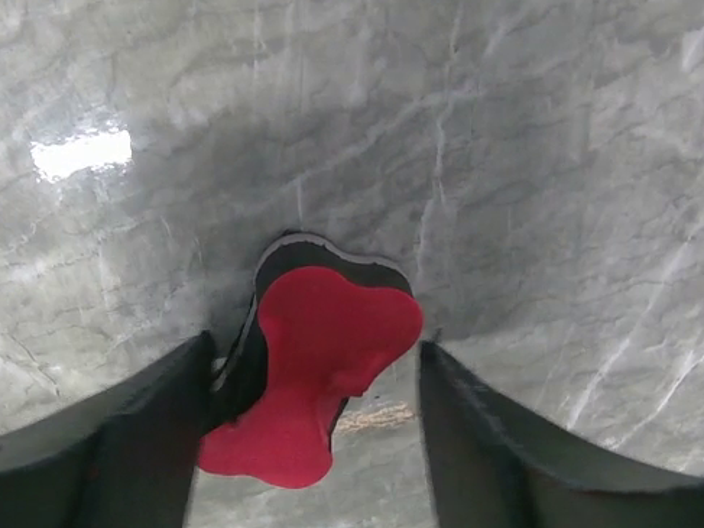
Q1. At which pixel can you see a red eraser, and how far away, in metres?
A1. (337, 320), 0.13 metres

